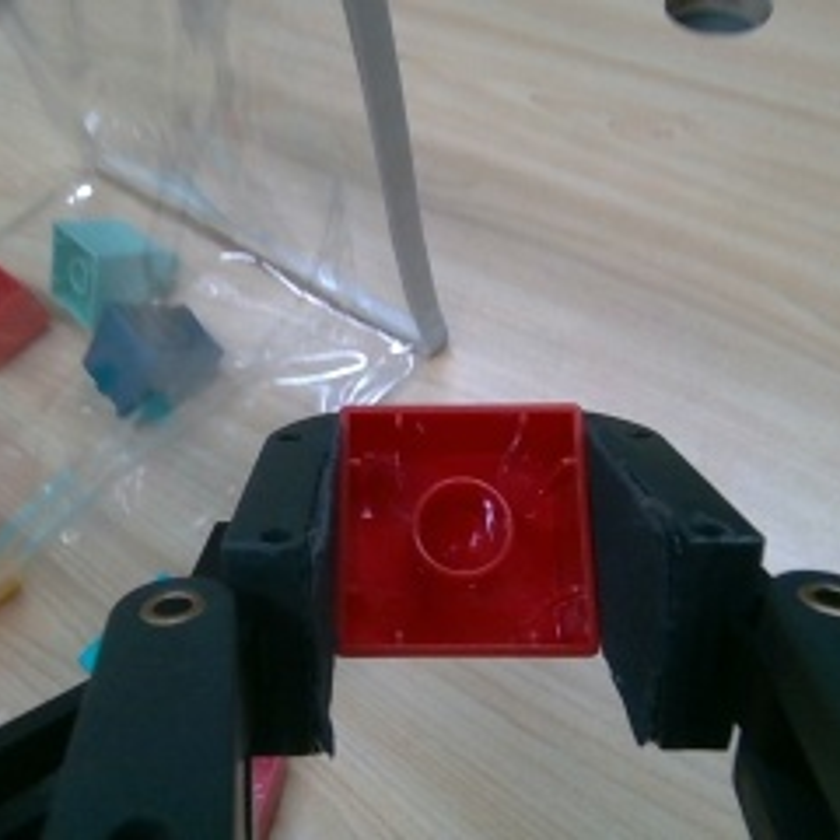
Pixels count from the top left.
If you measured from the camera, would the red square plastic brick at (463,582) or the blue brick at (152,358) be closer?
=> The red square plastic brick.
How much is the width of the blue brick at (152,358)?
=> 4.2 centimeters.
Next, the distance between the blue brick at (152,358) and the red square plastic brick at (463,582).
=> 18.9 centimeters.
